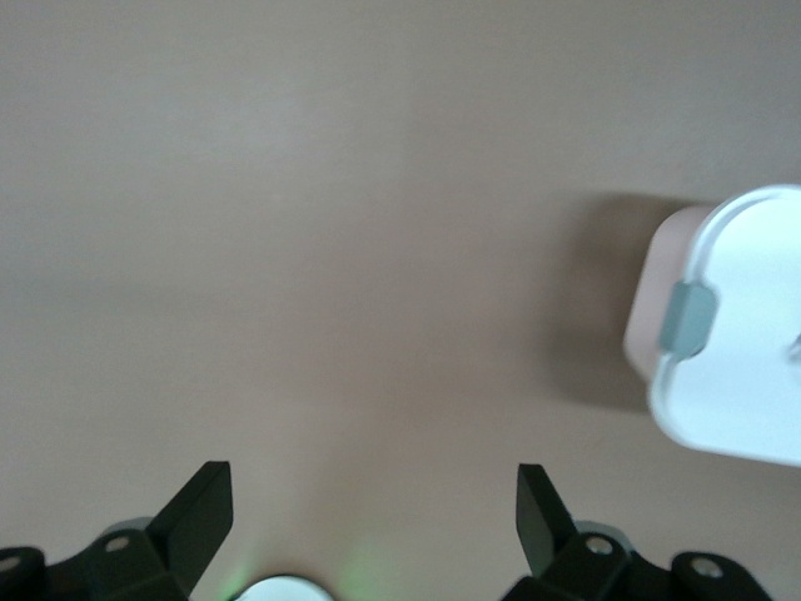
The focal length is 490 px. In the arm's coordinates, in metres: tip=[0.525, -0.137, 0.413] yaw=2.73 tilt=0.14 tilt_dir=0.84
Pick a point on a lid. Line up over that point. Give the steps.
Lid: at (727, 378)
Going straight down, the gripper lands at: (411, 281)
Gap right in the image ≈ 0.284 m
Gap up in the image ≈ -0.065 m
Image right, in the arm's axes = (cos(yaw), sin(yaw)) = (cos(2.73), sin(2.73)) = (-0.916, 0.400)
Image up, in the arm's axes = (-sin(yaw), cos(yaw)) = (-0.400, -0.916)
Move = gap right × image right + gap up × image up = 0.284 × (-0.916, 0.400) + (-0.065) × (-0.400, -0.916) = (-0.234, 0.173) m
New position = tip + move = (0.525, -0.137) + (-0.234, 0.173) = (0.291, 0.036) m
Distance to move = √((-0.234)² + 0.173²) = 0.291 m
Lined up before moving (within 0.02 m)? 0.291 ≥ 0.02, so no
